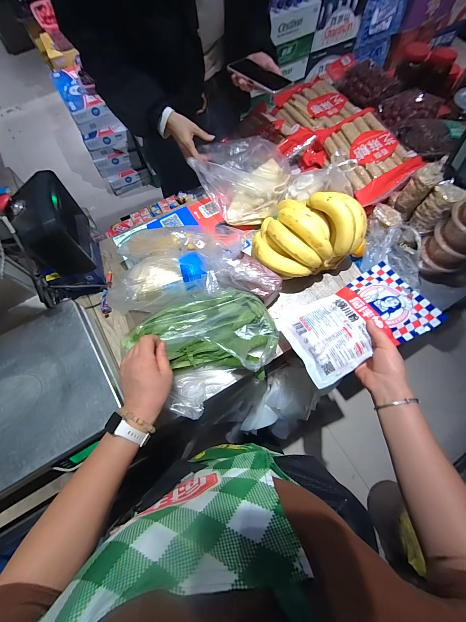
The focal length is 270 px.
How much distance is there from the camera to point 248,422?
0.777 meters

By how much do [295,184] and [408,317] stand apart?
1.404 ft

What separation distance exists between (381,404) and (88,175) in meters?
2.510

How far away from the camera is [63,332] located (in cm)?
50.0

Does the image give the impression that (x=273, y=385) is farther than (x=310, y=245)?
Yes

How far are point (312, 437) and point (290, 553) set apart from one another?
1233mm

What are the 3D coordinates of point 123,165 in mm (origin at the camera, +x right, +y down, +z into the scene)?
(-698, -929, 1704)

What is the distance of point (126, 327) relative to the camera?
24.00 inches

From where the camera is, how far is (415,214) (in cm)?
66.5

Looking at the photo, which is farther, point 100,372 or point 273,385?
point 273,385

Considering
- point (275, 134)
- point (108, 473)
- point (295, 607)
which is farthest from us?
point (275, 134)

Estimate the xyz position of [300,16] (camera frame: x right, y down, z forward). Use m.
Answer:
(0.366, -1.592, 1.442)

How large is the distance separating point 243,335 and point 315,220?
0.288 metres

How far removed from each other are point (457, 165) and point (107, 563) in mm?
875

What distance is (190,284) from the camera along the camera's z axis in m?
0.564

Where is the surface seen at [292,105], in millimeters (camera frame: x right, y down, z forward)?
(182, -628, 817)

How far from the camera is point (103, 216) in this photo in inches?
72.52

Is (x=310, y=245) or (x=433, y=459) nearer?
(x=433, y=459)

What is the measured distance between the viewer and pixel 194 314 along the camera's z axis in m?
0.549

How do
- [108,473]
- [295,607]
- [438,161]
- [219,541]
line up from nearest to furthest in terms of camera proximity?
[295,607] → [219,541] → [108,473] → [438,161]

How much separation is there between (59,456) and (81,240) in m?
0.410

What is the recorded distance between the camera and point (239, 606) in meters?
0.174

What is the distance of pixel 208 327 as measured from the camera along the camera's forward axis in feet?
1.616
